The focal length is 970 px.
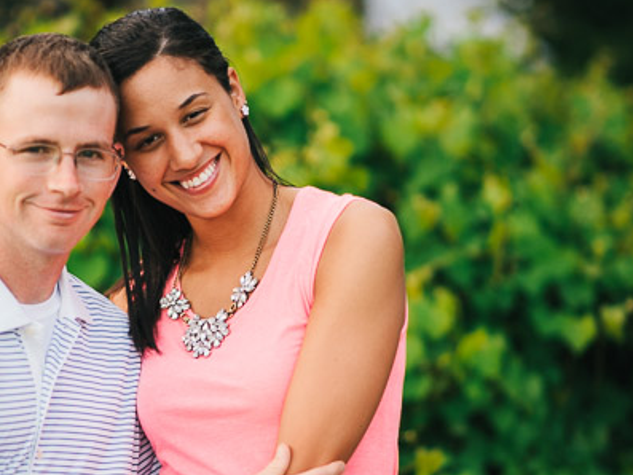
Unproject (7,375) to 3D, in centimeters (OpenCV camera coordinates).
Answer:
(-53, 23, 160)

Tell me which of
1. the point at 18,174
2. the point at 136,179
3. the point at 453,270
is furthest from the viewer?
the point at 453,270

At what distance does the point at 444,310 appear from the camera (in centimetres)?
307

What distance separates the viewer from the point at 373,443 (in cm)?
188

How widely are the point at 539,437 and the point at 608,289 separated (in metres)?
0.64

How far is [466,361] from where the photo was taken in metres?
3.09

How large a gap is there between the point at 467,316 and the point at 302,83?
110cm

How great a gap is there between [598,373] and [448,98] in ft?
4.38

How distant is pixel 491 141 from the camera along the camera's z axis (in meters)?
4.10

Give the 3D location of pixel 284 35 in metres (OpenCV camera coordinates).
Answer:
(-0.15, -0.92, 4.50)

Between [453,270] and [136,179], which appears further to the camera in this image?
[453,270]

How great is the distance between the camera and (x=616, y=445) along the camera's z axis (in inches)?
149

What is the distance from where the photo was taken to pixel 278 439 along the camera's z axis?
1.75 meters

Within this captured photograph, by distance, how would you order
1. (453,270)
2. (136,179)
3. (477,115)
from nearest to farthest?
(136,179)
(453,270)
(477,115)

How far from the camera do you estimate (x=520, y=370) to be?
128 inches

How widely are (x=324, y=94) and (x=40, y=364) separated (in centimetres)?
231

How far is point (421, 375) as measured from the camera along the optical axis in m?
3.11

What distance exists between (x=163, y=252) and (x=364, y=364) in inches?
24.6

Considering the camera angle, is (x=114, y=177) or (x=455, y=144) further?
(x=455, y=144)

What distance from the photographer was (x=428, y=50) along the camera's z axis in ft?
15.9

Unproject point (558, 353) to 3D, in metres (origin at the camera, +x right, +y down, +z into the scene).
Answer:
(0.93, 0.45, 3.79)

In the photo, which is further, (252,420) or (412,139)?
(412,139)

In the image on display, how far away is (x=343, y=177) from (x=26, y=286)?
5.56ft
